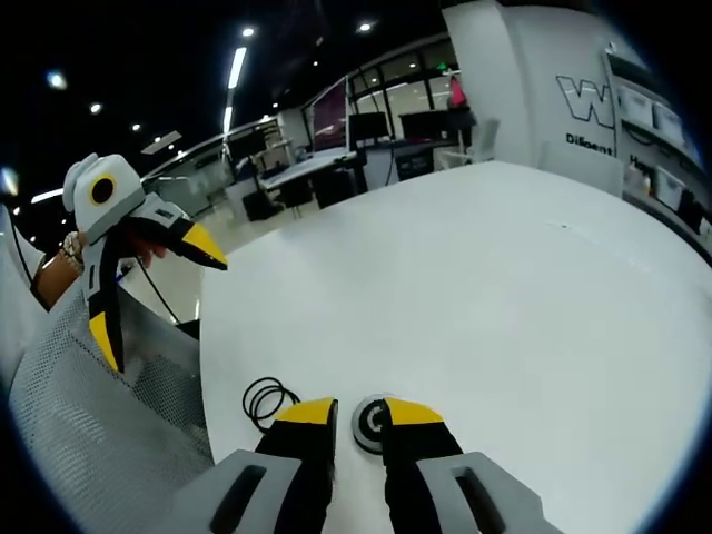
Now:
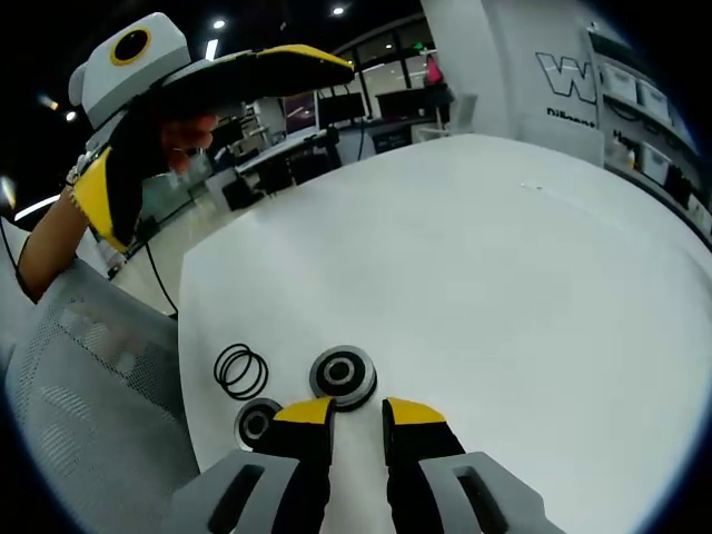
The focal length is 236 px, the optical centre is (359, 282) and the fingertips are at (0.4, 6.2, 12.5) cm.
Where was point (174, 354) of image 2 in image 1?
[194, 374]
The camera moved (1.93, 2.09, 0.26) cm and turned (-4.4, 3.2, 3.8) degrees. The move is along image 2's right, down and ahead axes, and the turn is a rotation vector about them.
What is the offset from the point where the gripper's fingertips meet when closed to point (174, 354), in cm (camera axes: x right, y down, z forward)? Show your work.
In image 1: (194, 374)
Lens distortion: too large to triangulate
Depth ≈ 21.5 cm
Right of the camera ≈ -23.0 cm
Down from the camera ≈ 8.9 cm
From the fingertips = (right, down, depth) - fingertips = (-23.0, 8.9, 21.5) - (0.4, 6.2, 12.5) = (-23.4, 2.7, 9.0) cm
Between the fingers? no
